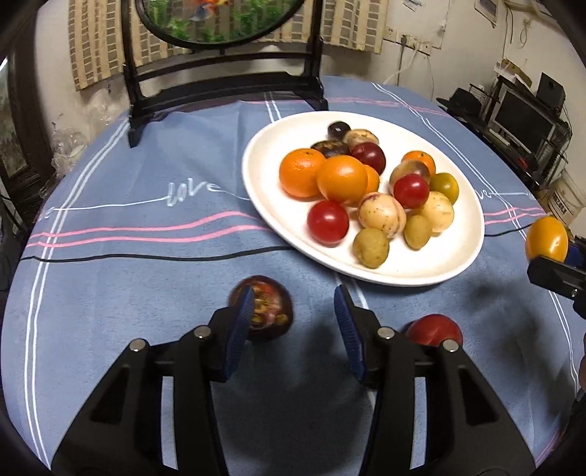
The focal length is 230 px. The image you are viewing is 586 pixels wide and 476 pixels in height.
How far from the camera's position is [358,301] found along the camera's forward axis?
145 millimetres

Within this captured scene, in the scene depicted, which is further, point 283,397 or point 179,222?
point 179,222

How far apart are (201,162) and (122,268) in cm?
14.4

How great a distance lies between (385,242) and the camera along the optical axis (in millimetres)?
149

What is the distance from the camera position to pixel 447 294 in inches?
6.03

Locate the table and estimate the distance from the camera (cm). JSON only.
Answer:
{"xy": [110, 234], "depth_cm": 16.3}

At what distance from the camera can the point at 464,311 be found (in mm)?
142

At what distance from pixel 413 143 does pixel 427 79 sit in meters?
1.17

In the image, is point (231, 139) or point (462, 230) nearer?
point (462, 230)

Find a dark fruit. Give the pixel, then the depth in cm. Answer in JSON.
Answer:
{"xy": [271, 311], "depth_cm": 12.1}

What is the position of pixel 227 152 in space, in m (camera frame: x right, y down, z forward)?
(-0.078, -0.096, 0.249)

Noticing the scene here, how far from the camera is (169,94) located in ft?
1.00

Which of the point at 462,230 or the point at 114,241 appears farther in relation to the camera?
the point at 462,230

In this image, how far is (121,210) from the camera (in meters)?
0.18

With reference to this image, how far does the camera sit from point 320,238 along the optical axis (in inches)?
6.31

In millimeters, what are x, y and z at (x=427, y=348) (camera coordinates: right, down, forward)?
(53, 45, 68)

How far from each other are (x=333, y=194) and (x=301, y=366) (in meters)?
0.12

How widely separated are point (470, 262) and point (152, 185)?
0.31 metres

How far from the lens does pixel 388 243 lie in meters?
0.15

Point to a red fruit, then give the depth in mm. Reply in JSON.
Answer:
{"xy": [434, 329], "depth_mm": 106}
